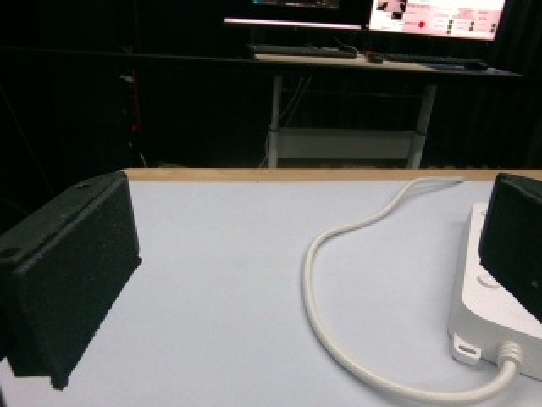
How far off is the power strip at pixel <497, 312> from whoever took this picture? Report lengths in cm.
23.3 cm
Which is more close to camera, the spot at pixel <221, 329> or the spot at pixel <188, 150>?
The spot at pixel <221, 329>
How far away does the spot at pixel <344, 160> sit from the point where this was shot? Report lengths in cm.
218.0 cm
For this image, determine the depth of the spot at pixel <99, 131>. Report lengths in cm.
146.1 cm
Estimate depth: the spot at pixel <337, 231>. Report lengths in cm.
37.3 cm
